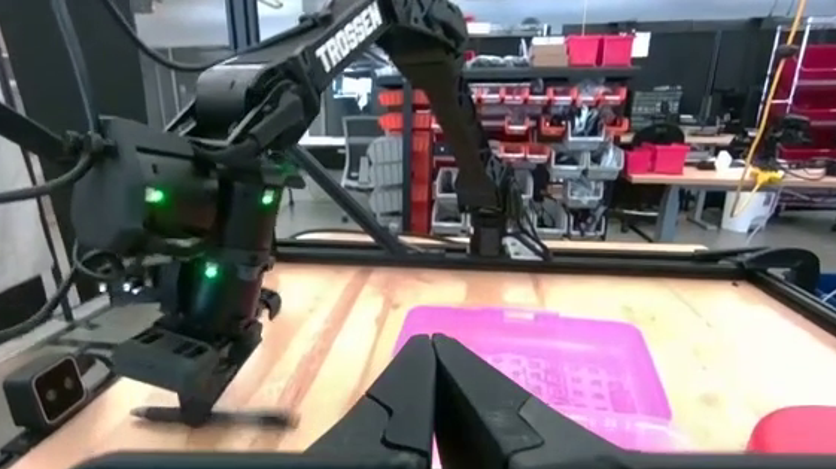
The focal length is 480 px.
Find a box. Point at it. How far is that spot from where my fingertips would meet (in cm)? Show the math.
Where the fingertips would meet: pixel (429, 351), depth ≈ 10.9 cm
Box: pixel (544, 365), depth ≈ 43.8 cm
Ahead = object depth − fingertip depth = 43.8 − 10.9 = 32.9 cm
Right of the fingertips ≈ 13.7 cm
Down from the fingertips ≈ 6.9 cm
Total distance = √(ahead² + right² + down²) = √(32.9² + 13.7² + 6.9²) = 36.3 cm
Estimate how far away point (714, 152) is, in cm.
231.1
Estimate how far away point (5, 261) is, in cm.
210.8
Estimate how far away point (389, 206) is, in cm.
270.5
